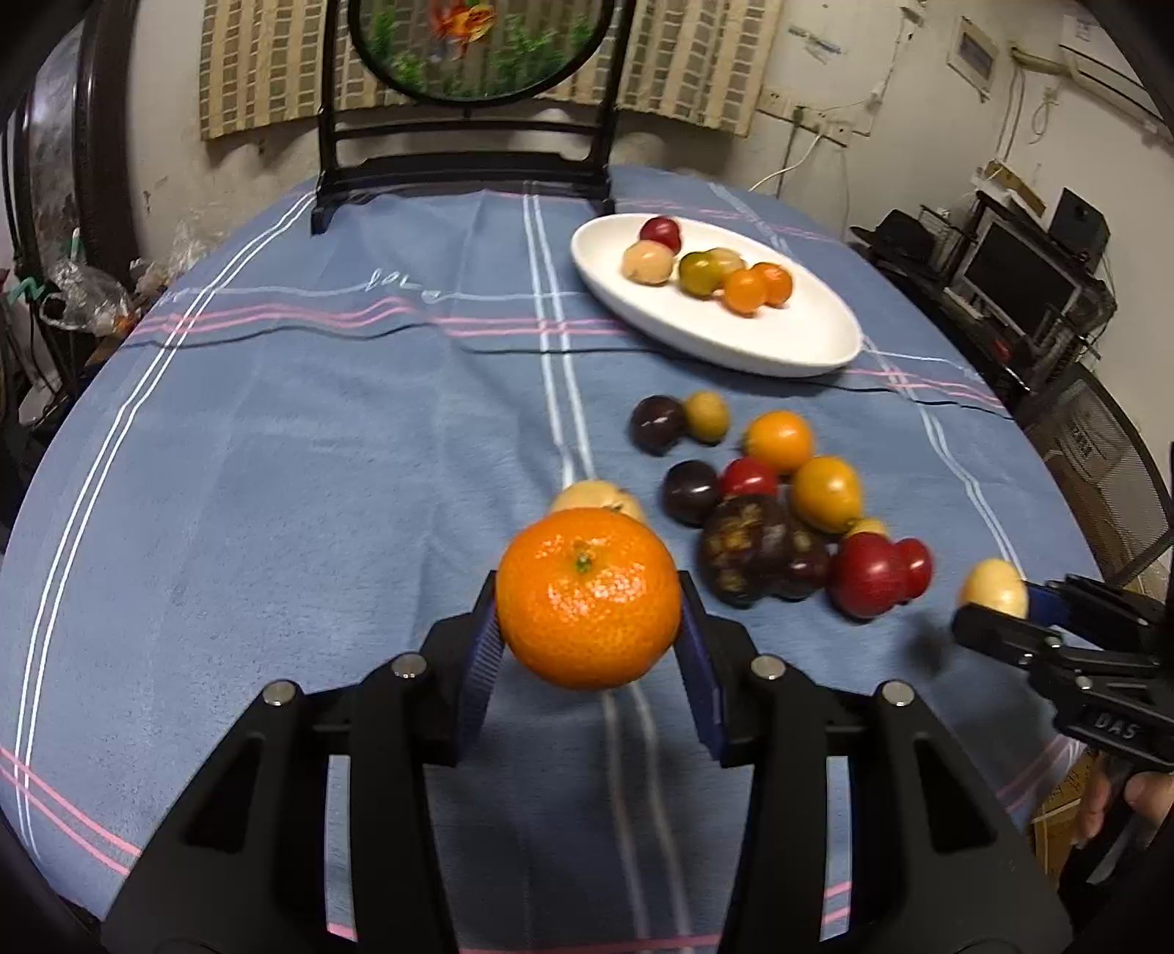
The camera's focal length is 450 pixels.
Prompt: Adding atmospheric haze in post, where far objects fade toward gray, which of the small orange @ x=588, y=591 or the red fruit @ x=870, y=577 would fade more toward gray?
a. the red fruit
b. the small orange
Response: a

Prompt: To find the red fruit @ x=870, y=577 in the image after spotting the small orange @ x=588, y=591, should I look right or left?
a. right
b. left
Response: a

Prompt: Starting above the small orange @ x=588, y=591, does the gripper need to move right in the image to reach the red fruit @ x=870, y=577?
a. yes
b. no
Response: a

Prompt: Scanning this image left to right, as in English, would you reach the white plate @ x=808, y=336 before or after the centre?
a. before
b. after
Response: b

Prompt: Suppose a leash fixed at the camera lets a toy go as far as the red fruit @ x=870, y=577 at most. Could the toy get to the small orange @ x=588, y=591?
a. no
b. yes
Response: b

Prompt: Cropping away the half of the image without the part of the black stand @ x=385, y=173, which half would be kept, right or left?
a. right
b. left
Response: b

